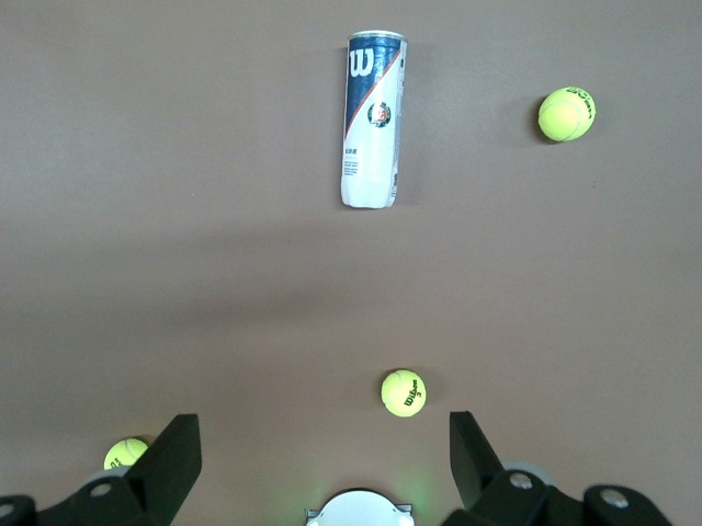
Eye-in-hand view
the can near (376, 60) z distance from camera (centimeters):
50.5
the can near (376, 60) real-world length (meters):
0.209
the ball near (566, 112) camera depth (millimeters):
523
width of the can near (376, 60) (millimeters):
71
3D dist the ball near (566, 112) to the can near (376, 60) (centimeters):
24.4
